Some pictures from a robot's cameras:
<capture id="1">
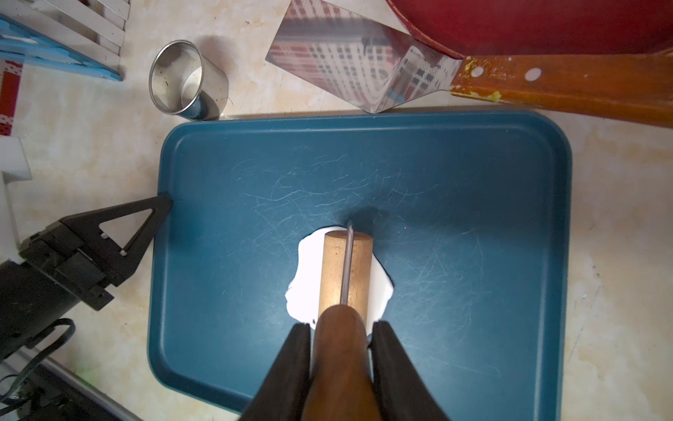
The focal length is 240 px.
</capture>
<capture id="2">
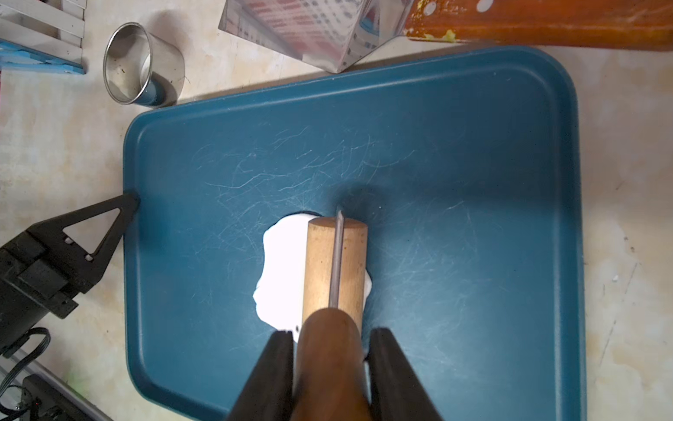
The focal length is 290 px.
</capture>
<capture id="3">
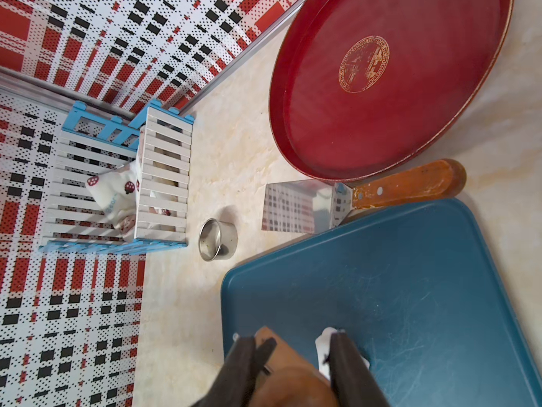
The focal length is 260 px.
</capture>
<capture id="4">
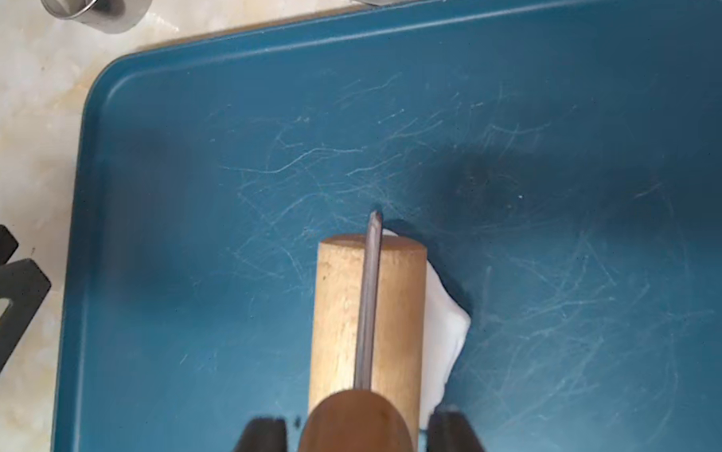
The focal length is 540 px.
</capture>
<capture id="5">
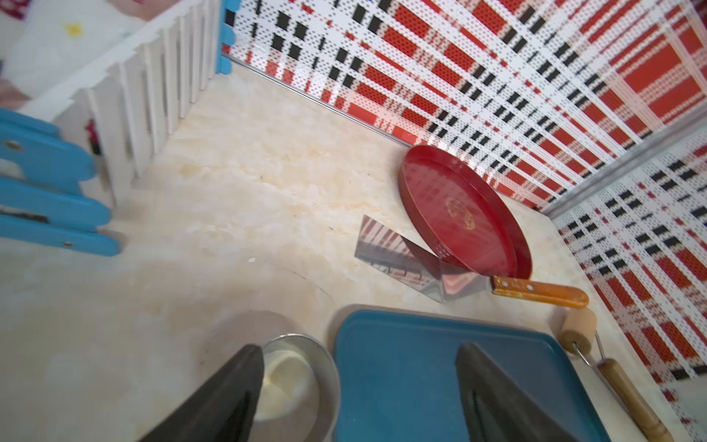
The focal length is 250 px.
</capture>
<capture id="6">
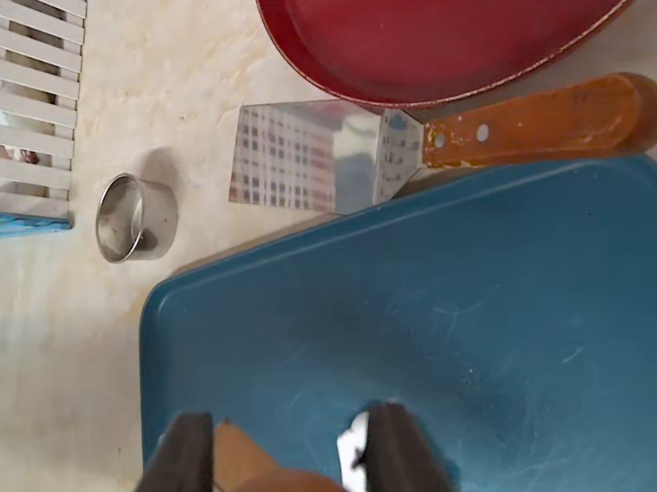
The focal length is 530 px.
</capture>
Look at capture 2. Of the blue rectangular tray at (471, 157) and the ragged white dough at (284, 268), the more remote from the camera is the ragged white dough.
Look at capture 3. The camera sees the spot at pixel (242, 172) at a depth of 0.485 m.
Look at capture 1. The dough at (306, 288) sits 0.210 m from the camera.
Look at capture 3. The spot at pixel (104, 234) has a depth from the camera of 0.720 m.
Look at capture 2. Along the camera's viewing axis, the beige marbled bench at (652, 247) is 0.156 m out.
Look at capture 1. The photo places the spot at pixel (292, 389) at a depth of 0.065 m.
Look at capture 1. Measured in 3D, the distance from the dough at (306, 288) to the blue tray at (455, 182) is 0.149 m.
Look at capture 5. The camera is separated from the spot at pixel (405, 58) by 0.468 m.
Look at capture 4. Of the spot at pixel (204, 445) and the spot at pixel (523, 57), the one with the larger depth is the spot at pixel (204, 445).
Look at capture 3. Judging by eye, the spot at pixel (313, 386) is 0.066 m from the camera.
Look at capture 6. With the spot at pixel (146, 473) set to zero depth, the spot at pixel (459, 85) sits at 0.209 m.
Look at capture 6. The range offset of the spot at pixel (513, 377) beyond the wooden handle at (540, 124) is 0.081 m.
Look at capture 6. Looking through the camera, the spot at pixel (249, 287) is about 0.389 m away.
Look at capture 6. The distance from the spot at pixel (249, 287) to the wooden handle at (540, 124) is 0.242 m.
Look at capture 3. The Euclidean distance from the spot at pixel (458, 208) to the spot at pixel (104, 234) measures 0.792 m.
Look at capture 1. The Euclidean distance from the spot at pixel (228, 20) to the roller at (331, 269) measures 0.257 m.
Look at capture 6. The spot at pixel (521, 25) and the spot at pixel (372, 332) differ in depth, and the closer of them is the spot at pixel (521, 25).
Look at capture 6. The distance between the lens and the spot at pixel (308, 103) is 0.369 m.
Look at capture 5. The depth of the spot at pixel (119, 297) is 0.169 m.
